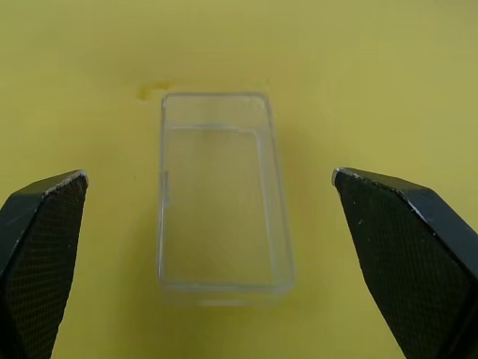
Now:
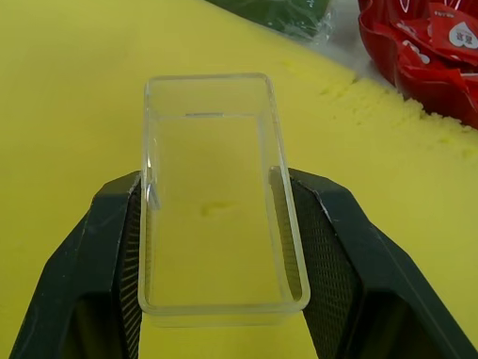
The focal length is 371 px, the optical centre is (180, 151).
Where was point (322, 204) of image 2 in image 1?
on the gripper
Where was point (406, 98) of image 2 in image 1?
out of view
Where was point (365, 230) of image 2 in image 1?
on the gripper
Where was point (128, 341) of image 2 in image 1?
on the gripper
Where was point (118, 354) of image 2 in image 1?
on the gripper
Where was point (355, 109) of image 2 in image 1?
out of view
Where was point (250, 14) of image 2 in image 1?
out of view
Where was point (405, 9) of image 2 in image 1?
out of view
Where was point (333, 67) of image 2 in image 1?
out of view
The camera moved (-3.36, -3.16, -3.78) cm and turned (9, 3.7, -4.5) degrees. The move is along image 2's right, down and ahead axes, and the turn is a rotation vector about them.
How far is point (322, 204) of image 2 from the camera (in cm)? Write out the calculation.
Same point in image 1: it moves with the camera, so can't triangulate
Depth ≈ 7.1 cm
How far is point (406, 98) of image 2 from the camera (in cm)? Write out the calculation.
Same point in image 1: out of view, so can't triangulate
Depth ≈ 27.5 cm
